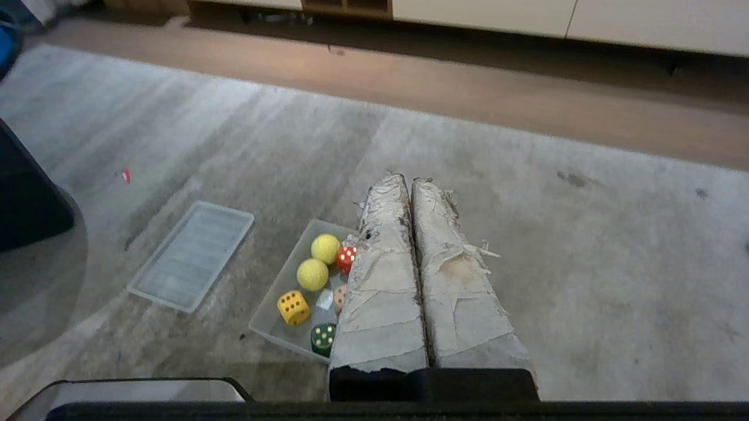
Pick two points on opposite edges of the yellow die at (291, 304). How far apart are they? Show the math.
Physical span ≈ 6.6 cm
Edge pixels: (285, 293), (301, 322)
Apparent span = √((301 - 285)² + (322 - 293)²) = 33 px
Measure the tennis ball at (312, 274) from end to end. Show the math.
Physical span ≈ 6.5 cm
Edge pixels: (305, 289), (320, 260)
Apparent span = √((320 - 305)² + (289 - 260)²) = 33 px
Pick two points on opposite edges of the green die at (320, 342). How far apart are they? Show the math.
Physical span ≈ 5.5 cm
Edge pixels: (319, 354), (324, 323)
Apparent span = √((324 - 319)² + (354 - 323)²) = 31 px
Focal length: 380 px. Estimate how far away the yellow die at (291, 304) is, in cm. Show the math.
Distance from the camera = focal length × physical span / apparent span = 380 × 6.6 / 33 = 76.0 cm
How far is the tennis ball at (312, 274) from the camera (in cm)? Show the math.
Distance from the camera = focal length × physical span / apparent span = 380 × 6.5 / 33 = 74.8 cm
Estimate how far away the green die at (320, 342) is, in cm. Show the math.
Distance from the camera = focal length × physical span / apparent span = 380 × 5.5 / 31 = 67.4 cm
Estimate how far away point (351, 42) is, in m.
1.508
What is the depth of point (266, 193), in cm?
101.1
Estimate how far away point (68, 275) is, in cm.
89.2
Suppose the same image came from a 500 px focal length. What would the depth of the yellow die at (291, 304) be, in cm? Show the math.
Distance from the camera = focal length × physical span / apparent span = 500 × 6.6 / 33 = 100.0 cm
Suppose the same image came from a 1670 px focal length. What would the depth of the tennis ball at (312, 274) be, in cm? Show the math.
Distance from the camera = focal length × physical span / apparent span = 1670 × 6.5 / 33 = 328.9 cm
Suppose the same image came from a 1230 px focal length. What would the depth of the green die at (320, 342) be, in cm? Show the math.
Distance from the camera = focal length × physical span / apparent span = 1230 × 5.5 / 31 = 218.2 cm
